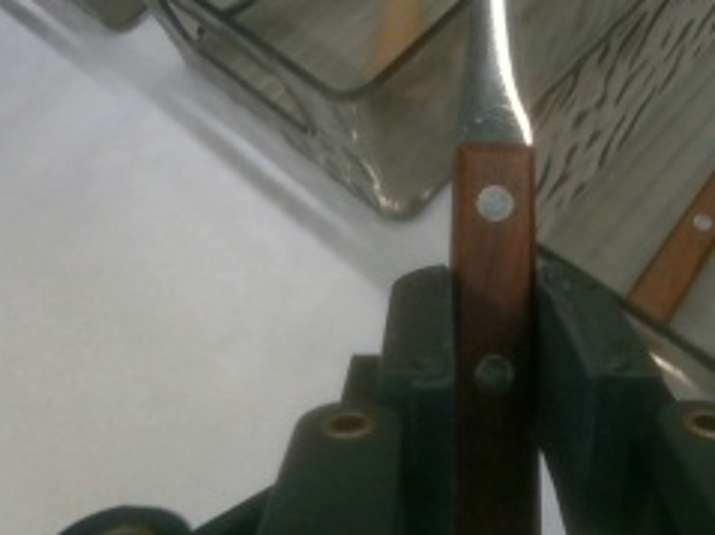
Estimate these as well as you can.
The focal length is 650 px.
Q1. Determine whether the spot at pixel column 498, row 333 is positioned farther from the camera than the spot at pixel column 10, row 147. Answer yes or no.
A1. no

Q2. whether the spot at pixel column 249, row 261 is farther from the viewer than the spot at pixel column 563, row 106
Answer yes or no.
A2. yes

Q3. Say the depth of the spot at pixel column 7, row 434.
A3. 255 mm

Q4. How far is the spot at pixel column 501, row 264 from where the picture was taken?
A4. 85 mm

